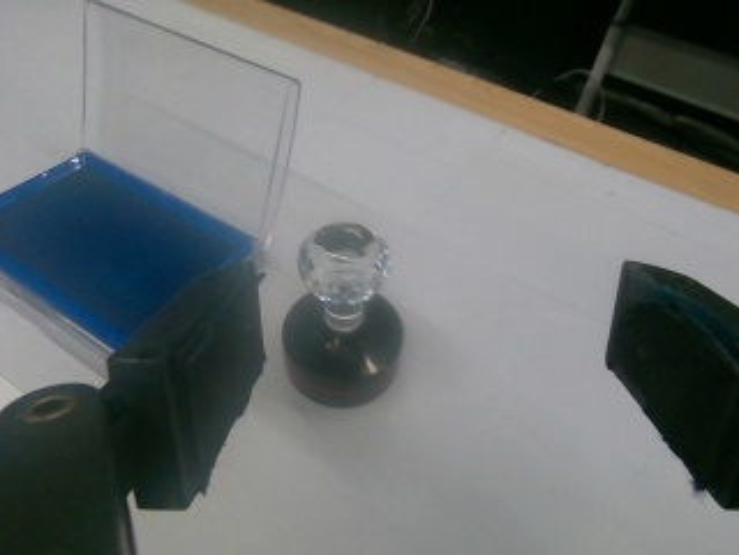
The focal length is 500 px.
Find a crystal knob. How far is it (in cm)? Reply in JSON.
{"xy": [345, 260], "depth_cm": 18.0}
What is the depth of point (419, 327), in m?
0.250
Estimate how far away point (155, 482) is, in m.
0.070
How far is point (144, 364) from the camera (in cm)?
6.5
